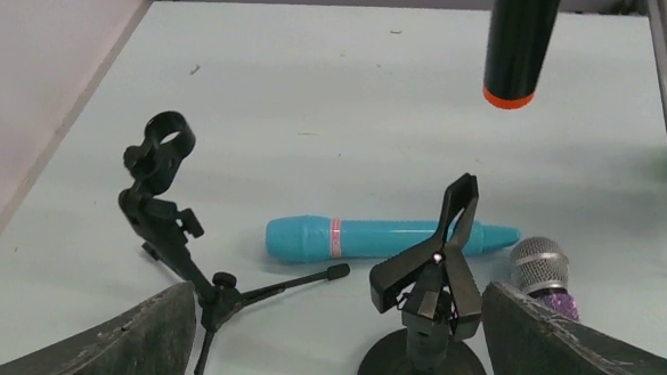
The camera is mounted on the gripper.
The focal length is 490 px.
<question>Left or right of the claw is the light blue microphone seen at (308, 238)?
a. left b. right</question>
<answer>a</answer>
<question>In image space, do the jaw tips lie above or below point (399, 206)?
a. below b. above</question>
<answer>a</answer>
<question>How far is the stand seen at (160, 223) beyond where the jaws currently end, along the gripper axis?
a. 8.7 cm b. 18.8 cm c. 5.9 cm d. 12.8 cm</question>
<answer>d</answer>
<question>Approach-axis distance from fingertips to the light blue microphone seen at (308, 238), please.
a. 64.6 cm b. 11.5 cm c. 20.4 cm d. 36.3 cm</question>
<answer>c</answer>
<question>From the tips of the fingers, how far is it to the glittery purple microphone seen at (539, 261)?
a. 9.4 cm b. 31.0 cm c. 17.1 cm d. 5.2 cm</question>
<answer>b</answer>
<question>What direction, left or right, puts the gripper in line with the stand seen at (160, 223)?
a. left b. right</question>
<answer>a</answer>
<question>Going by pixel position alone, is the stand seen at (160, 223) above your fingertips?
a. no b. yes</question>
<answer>b</answer>
